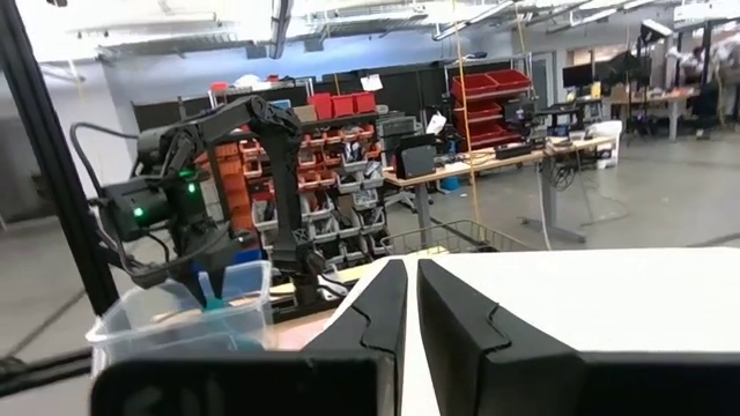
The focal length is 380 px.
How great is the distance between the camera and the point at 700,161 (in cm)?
448.6

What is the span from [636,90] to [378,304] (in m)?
6.748

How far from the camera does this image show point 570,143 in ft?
9.411

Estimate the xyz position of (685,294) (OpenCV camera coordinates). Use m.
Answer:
(0.300, 0.080, 0.353)

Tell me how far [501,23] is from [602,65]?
1.580m

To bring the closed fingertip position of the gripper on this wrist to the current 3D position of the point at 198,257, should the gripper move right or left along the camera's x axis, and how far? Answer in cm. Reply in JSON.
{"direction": "left", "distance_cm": 25.2}

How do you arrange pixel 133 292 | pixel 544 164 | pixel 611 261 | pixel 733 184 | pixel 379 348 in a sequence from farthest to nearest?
1. pixel 733 184
2. pixel 544 164
3. pixel 133 292
4. pixel 611 261
5. pixel 379 348

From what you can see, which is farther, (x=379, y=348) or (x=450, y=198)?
(x=450, y=198)

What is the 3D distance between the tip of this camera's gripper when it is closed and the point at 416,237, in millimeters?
3391

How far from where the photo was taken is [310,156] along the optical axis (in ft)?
7.691

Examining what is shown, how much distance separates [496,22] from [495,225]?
3.439m

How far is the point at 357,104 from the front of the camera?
2352mm

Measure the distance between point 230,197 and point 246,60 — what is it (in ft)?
9.729

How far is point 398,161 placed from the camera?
2.447 m

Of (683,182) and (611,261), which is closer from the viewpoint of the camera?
(611,261)

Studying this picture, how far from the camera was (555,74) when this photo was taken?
537.5 centimetres

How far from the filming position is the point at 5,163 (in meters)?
4.609

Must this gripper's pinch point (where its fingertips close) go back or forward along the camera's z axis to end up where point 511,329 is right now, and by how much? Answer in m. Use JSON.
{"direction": "back", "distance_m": 0.046}

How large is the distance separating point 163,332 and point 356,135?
196.3 centimetres

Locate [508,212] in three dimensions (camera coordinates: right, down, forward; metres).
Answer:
(1.410, 0.020, 3.845)

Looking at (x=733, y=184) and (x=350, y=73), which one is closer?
(x=733, y=184)

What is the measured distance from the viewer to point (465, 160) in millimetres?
2680

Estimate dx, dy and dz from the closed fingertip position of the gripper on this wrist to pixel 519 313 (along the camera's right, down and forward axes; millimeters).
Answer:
(154, 96, 303)

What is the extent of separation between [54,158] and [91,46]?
4.932 metres

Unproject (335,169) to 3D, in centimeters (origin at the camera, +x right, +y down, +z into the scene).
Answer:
(-22.6, -26.0, 238.8)

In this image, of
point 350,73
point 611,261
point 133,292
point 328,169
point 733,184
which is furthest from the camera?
point 350,73

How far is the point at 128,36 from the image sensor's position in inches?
169.40
